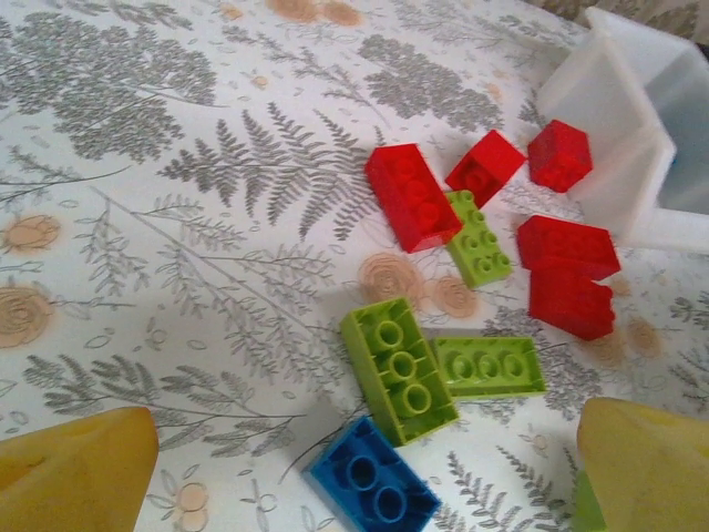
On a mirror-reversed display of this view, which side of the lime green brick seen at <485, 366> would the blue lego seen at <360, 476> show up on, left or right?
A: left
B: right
B
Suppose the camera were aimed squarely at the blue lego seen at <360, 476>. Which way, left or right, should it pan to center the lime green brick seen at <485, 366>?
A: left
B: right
B
